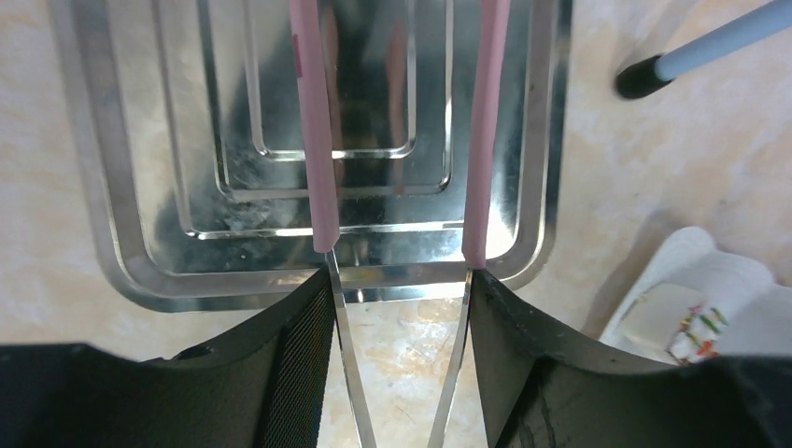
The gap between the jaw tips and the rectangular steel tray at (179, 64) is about 0.165 m.
